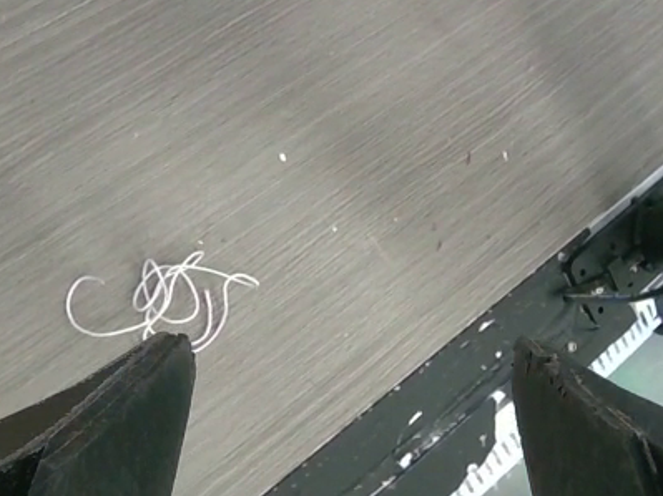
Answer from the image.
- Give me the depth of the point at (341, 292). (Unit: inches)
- 18.7in
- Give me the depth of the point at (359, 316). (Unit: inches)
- 18.9in
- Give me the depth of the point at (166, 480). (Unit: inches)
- 5.1in
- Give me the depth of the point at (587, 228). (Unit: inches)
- 22.0in
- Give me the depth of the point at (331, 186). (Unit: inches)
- 18.4in
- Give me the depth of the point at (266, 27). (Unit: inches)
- 17.5in
